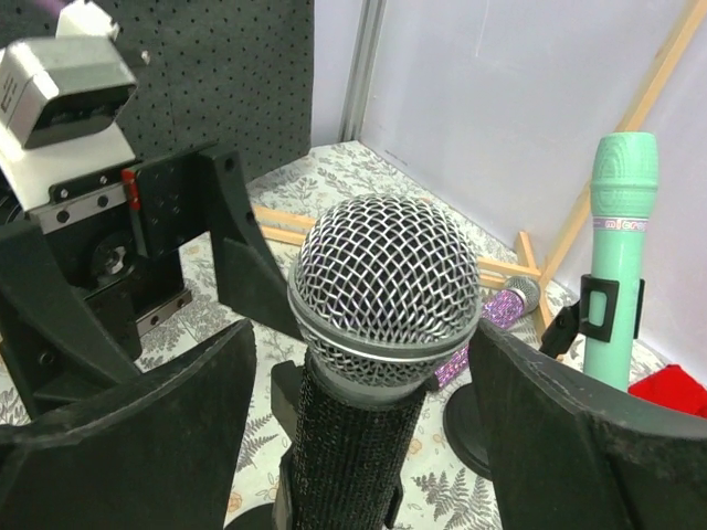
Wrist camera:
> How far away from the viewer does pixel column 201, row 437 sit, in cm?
Around 10.1 centimeters.
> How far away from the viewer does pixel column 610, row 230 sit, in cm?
Around 34.0 centimeters.
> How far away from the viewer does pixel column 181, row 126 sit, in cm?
Around 56.4 centimeters.
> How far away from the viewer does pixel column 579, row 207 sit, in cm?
Around 57.5 centimeters.
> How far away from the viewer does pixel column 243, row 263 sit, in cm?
Around 27.5 centimeters.
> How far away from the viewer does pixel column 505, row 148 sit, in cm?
Around 74.3 centimeters.
